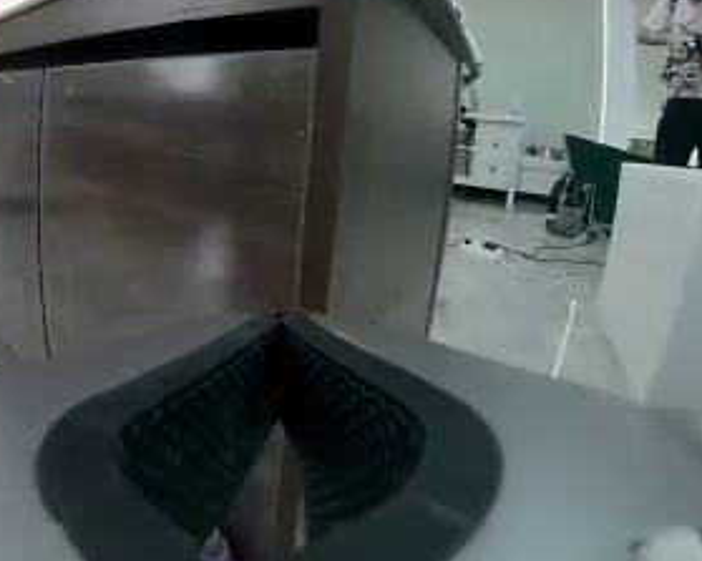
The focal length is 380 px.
Prompt: What's the depth of the surface at x=391, y=255 in this frame (centimeters)? Digits only.
Response: 33.3

Prompt: What's the depth of the surface at x=333, y=44 in this frame (centimeters)? Digits only.
Response: 16.6

Prompt: What's the depth of the surface at x=489, y=320 in this frame (centimeters)? Digits only.
Response: 139.2

Prompt: What's the depth of the surface at x=481, y=144 in this frame (centimeters)? Digits only.
Response: 318.4

Prompt: What's the depth of the surface at x=8, y=215 in this frame (centimeters)? Digits only.
Response: 40.9

Prompt: What's the depth of the surface at x=56, y=230 in this frame (centimeters)? Digits only.
Response: 34.9

